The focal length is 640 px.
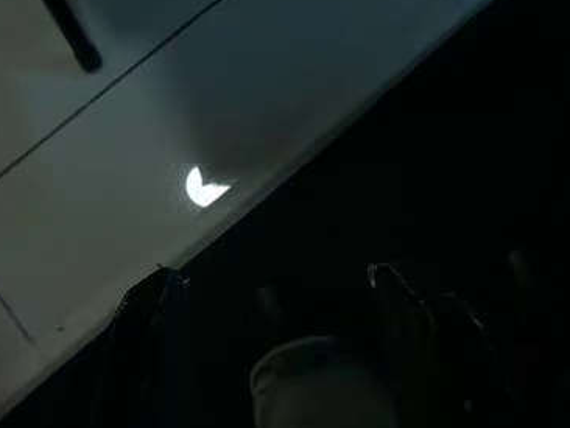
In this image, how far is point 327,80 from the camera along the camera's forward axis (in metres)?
0.70

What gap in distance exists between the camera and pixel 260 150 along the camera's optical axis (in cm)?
69.7

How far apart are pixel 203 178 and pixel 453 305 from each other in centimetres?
61.7

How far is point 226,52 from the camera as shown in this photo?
700mm

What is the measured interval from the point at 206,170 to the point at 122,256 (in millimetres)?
135

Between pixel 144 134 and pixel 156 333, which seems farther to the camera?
pixel 144 134

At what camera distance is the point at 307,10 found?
0.70m

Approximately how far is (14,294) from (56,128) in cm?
19.6

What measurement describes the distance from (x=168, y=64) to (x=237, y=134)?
0.11m

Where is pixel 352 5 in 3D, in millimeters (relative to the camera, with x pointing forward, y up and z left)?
(705, 231, -74)

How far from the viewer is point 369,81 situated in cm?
70.5

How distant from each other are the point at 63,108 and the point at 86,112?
0.090 feet

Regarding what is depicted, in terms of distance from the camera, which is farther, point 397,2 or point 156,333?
point 397,2

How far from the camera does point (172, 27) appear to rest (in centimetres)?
69.7

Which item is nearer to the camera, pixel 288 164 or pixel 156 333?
pixel 156 333

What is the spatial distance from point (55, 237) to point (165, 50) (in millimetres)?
247

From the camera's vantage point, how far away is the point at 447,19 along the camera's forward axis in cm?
71.1

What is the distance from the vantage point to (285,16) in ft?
2.31

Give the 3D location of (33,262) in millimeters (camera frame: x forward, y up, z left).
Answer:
(701, -56, 287)

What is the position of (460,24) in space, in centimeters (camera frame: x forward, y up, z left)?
(71.4, 21.0, -19.2)

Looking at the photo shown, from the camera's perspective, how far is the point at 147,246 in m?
0.70
